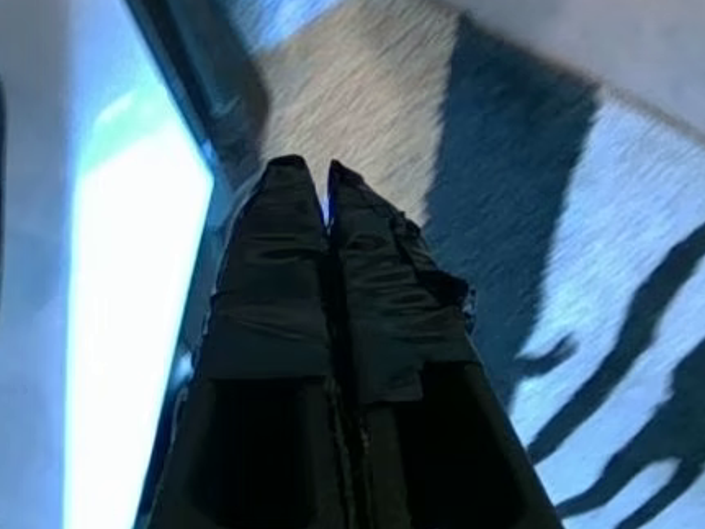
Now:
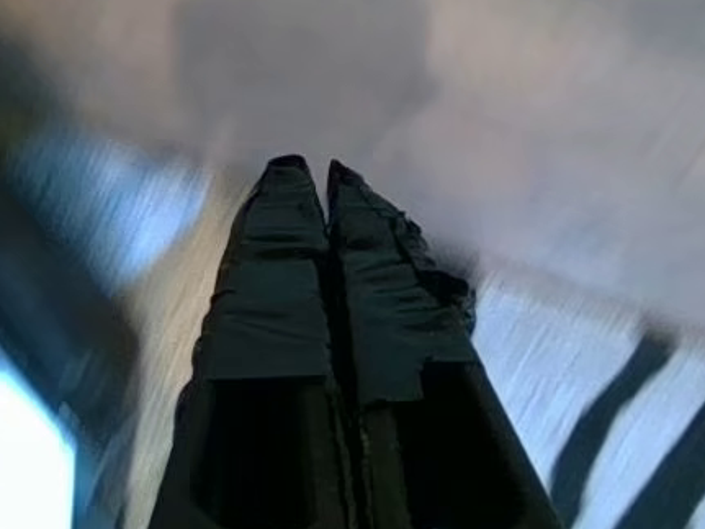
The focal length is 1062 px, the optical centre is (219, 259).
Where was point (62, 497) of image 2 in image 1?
[194, 223]
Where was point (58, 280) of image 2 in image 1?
[218, 23]
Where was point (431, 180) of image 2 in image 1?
out of view
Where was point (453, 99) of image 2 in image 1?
out of view
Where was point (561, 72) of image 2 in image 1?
out of view
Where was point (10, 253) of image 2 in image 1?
out of view
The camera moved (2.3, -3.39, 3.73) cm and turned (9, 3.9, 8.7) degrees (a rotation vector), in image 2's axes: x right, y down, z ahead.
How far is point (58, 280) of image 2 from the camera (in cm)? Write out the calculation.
Match in image 1: (218, 23)
Lens distortion: small
Corrected for the turn = (218, 23) rotated by (-9, -3.9, -8.7) degrees = (124, 201)
Disparity in y = 201 - 280 = -79 px
Pixels from centre = 201 - 259 = -58 px
Depth = (focal length · move down - pixels from centre · move ahead) / disparity = (1062 · (-3.39) - (-58) · 3.73) / (-79) = (-3600.18 - (-216.34)) / (-79) = -3383.84 / (-79) = 42.8 cm
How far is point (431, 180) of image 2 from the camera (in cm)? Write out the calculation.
Match in image 1: out of view, so can't triangulate
Estimated depth ≈ 57.6 cm
